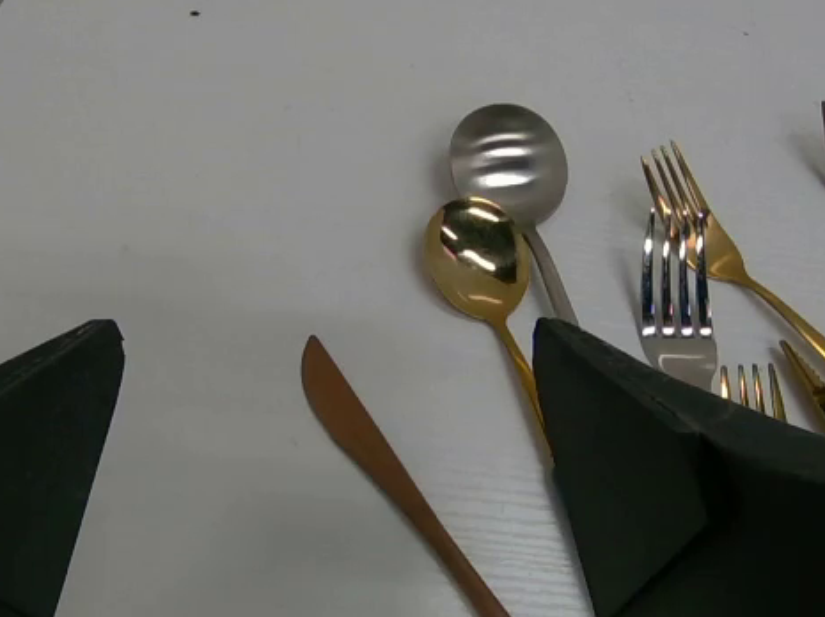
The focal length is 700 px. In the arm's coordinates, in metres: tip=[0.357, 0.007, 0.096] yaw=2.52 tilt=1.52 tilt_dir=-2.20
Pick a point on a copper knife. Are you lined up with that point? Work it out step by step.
Copper knife: pixel (396, 479)
Where the gripper would land if lowered vertically: (320, 470)
Offset right in the image ≈ 0.024 m
Offset up in the image ≈ -0.003 m
Image right, in the arm's axes = (cos(yaw), sin(yaw)) = (cos(2.52), sin(2.52)) = (-0.813, 0.582)
Image up, in the arm's axes = (-sin(yaw), cos(yaw)) = (-0.582, -0.813)
Move = offset right · image right + offset up · image up = 0.024 · (-0.813, 0.582) + (-0.003) · (-0.582, -0.813) = (-0.018, 0.016) m
New position = tip + move = (0.357, 0.007) + (-0.018, 0.016) = (0.339, 0.023) m
Distance to move = √((-0.018)² + 0.016²) = 0.024 m
Lined up (within 0.02 m)? 0.024 ≥ 0.02, so no
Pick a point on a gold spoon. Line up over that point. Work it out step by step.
Gold spoon: pixel (474, 257)
Where the gripper would land if lowered vertically: (320, 470)
Offset right in the image ≈ 0.052 m
Offset up in the image ≈ 0.067 m
Image right, in the arm's axes = (cos(yaw), sin(yaw)) = (cos(2.52), sin(2.52)) = (-0.813, 0.582)
Image up, in the arm's axes = (-sin(yaw), cos(yaw)) = (-0.582, -0.813)
Move = offset right · image right + offset up · image up = 0.052 · (-0.813, 0.582) + 0.067 · (-0.582, -0.813) = (-0.081, -0.024) m
New position = tip + move = (0.357, 0.007) + (-0.081, -0.024) = (0.276, -0.017) m
Distance to move = √((-0.081)² + (-0.024)²) = 0.084 m
Lined up to begin with (within 0.02 m)? 0.084 ≥ 0.02, so no
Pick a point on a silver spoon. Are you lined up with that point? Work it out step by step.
Silver spoon: pixel (504, 156)
Where the gripper would land if lowered vertically: (320, 470)
Offset right in the image ≈ 0.068 m
Offset up in the image ≈ 0.113 m
Image right, in the arm's axes = (cos(yaw), sin(yaw)) = (cos(2.52), sin(2.52)) = (-0.813, 0.582)
Image up, in the arm's axes = (-sin(yaw), cos(yaw)) = (-0.582, -0.813)
Move = offset right · image right + offset up · image up = 0.068 · (-0.813, 0.582) + 0.113 · (-0.582, -0.813) = (-0.121, -0.052) m
New position = tip + move = (0.357, 0.007) + (-0.121, -0.052) = (0.236, -0.045) m
Distance to move = √((-0.121)² + (-0.052)²) = 0.132 m
Lined up (within 0.02 m)? 0.132 ≥ 0.02, so no
